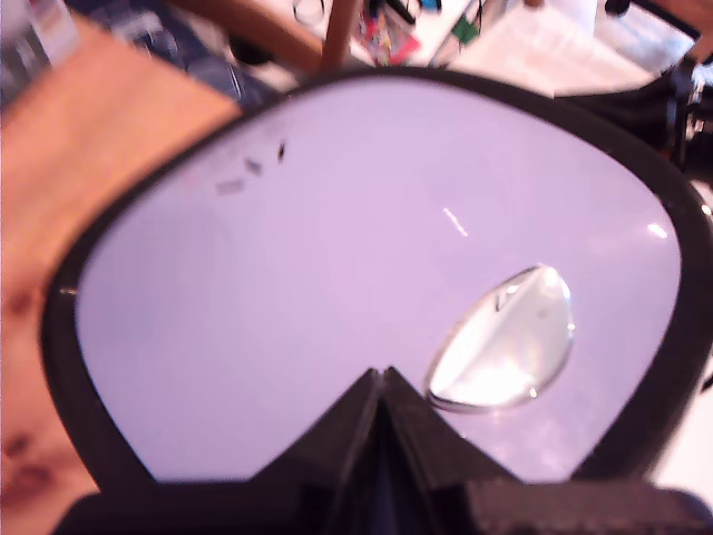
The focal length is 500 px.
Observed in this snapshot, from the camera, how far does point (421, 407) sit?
106 mm

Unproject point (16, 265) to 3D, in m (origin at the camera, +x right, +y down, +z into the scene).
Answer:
(-0.262, 0.000, 0.386)

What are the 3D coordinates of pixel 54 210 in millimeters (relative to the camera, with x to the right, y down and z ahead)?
(-246, -45, 408)

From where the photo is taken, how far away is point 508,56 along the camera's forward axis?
0.88 meters

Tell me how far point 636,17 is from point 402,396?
2006mm

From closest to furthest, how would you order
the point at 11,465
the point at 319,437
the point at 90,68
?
1. the point at 319,437
2. the point at 11,465
3. the point at 90,68

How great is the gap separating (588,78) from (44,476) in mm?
954

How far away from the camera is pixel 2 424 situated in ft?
1.13

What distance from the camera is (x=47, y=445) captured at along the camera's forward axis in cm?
34.5

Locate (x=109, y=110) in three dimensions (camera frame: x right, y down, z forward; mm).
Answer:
(-223, -138, 452)

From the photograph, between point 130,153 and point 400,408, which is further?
point 130,153

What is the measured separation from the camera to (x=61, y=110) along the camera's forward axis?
1.450ft

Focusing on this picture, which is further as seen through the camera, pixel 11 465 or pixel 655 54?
pixel 655 54

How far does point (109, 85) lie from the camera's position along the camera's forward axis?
0.46 m

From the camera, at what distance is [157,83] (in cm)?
47.3

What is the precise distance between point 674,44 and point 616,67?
3.295 ft

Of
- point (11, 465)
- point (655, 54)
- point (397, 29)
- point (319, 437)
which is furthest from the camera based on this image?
point (655, 54)

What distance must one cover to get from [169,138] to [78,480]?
28.2 cm

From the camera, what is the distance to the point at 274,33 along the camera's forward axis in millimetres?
630

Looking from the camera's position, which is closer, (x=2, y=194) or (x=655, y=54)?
(x=2, y=194)

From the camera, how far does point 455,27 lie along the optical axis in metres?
1.00

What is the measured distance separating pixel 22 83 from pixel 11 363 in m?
0.23

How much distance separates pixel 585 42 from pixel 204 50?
0.70m
